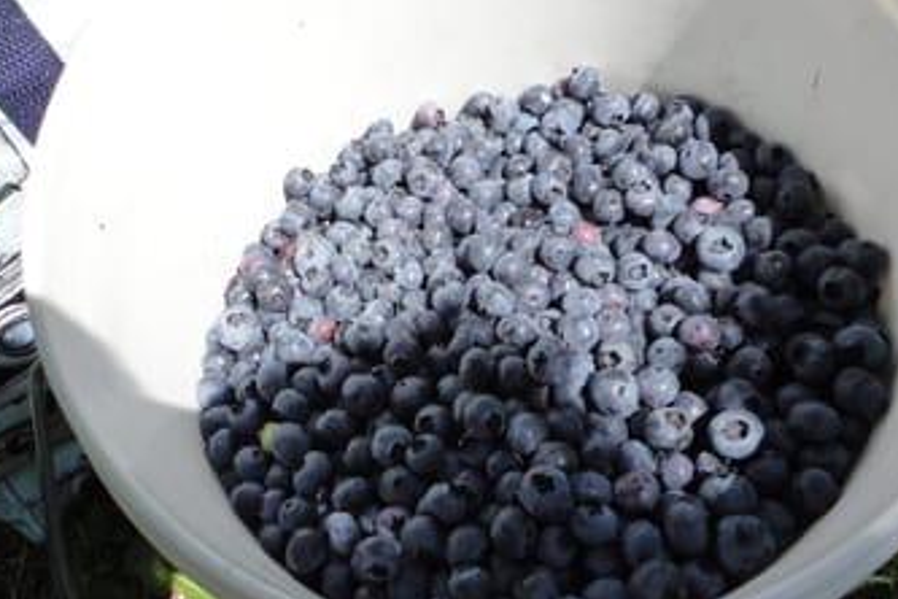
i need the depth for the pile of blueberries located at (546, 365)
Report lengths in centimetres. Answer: 52.4cm.
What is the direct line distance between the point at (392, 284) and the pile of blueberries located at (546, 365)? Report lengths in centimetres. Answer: 5.2cm.
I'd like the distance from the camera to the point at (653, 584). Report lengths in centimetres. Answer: 48.5cm.
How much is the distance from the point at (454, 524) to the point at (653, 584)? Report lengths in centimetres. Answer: 4.7cm.
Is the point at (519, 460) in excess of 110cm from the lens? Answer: No.
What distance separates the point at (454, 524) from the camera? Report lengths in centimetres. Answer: 50.4cm.
